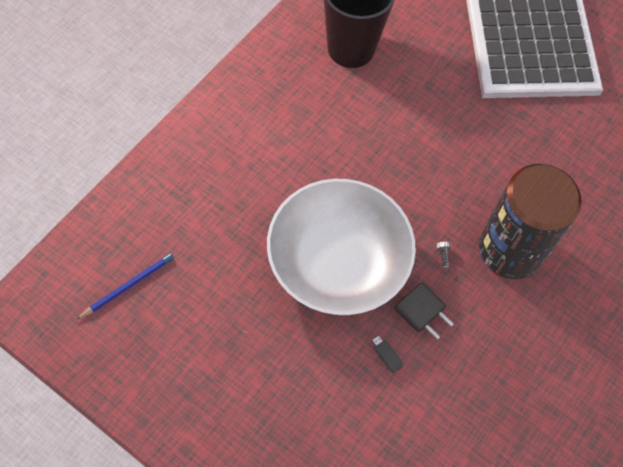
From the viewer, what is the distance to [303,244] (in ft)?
2.88

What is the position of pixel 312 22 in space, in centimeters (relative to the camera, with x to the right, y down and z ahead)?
(0.1, -23.5, 99.5)

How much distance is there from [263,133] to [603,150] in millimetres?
359

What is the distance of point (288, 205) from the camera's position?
2.821 ft

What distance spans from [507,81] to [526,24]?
82 mm

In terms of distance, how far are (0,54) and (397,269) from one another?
4.655ft

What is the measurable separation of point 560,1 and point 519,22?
0.06 m

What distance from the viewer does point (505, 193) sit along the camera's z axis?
31.16 inches

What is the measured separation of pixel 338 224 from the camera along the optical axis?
888mm

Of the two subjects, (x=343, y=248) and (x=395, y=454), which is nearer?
(x=395, y=454)

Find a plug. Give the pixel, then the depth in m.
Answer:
(422,309), 0.845 m

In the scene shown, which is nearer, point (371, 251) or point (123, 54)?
point (371, 251)

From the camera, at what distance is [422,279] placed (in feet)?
2.86

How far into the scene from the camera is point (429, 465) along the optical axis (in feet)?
2.62

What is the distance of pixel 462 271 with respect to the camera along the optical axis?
34.59 inches

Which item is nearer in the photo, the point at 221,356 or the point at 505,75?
the point at 221,356

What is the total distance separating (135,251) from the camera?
0.87 m

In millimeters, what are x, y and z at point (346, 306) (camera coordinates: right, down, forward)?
(33, 68, 839)

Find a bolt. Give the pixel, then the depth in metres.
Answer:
(444, 251), 0.876 metres
